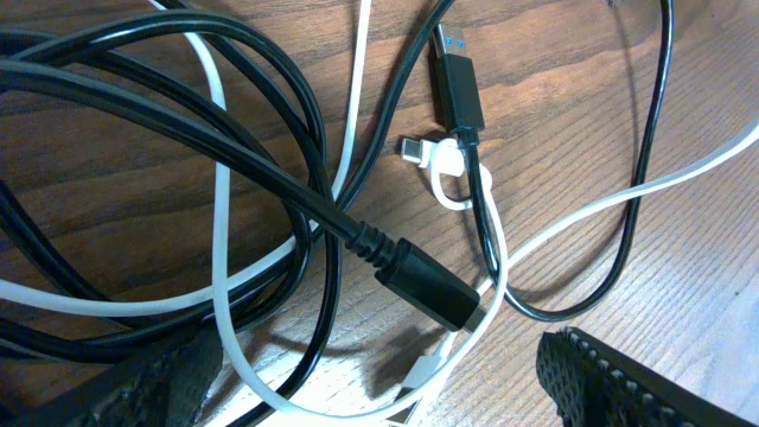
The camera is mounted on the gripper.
In the image seen by the wrist camera, must the arm shift upward or downward to aim at the black USB plug at (454,67)?
Answer: up
How far does the black USB plug at (454,67) sit to either side of the jaws in millimetres? No need to be exact. Leave out the unit. Count right as positive.
Answer: 27
Work out how far the black USB plug at (454,67) is from the camera's viewpoint. I need it in millimetres. No need to be exact. Leave out the unit.
Answer: 140
